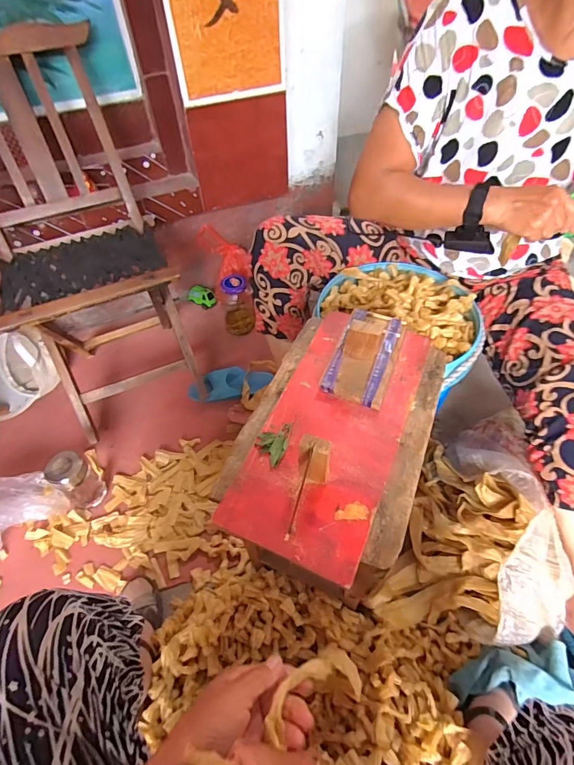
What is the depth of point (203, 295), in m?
1.326
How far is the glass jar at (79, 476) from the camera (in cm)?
89.3
